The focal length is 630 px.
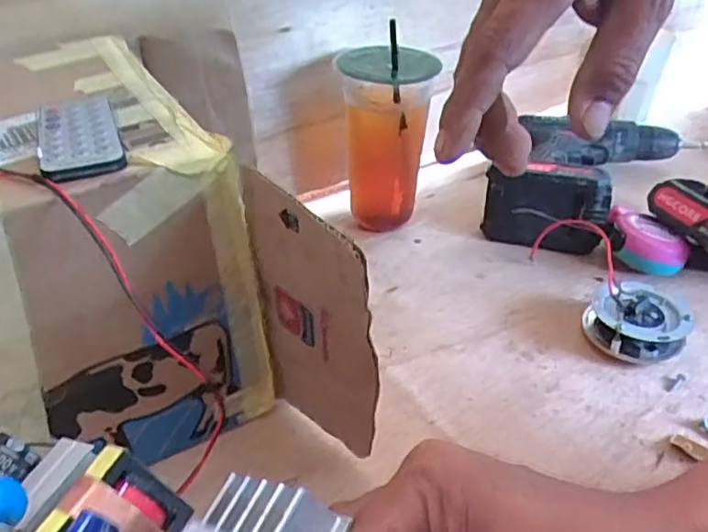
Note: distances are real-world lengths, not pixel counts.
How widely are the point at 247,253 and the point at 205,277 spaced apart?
2.6 centimetres

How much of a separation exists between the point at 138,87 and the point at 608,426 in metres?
0.373

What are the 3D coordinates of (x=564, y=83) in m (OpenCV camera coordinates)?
(0.243, -0.211, 0.731)

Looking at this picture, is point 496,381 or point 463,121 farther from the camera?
point 496,381

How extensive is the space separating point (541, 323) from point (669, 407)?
0.359 feet

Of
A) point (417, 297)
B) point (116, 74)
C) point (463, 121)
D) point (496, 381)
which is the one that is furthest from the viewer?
point (417, 297)

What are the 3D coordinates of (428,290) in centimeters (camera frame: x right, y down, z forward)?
(6.3, 2.1, 53.8)

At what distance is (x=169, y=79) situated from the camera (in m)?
0.497

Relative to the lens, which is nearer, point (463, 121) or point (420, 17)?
point (463, 121)

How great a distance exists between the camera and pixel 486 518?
20.2 cm

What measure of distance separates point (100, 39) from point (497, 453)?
0.395 metres

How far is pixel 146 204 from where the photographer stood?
0.315 metres

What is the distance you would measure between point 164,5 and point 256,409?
29.8cm

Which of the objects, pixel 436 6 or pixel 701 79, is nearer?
pixel 436 6

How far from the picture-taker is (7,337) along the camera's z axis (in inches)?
12.11

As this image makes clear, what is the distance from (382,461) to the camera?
0.403m

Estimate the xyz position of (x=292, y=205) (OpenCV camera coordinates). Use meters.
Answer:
(-0.030, -0.029, 0.305)

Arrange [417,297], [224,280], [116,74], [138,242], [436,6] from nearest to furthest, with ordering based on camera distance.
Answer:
[138,242] → [224,280] → [116,74] → [417,297] → [436,6]

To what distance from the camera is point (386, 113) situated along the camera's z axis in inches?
20.51

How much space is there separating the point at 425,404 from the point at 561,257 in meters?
0.216

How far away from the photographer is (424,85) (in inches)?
19.72

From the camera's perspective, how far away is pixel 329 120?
1.901 feet

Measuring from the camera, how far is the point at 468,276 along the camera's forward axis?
55.3 centimetres
